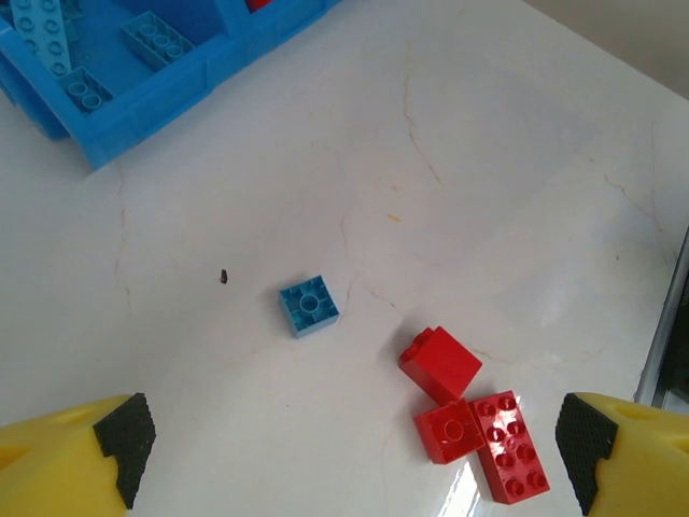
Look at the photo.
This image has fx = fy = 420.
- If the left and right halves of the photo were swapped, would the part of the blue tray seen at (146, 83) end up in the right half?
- yes
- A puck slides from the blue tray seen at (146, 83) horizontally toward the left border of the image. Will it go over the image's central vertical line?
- no
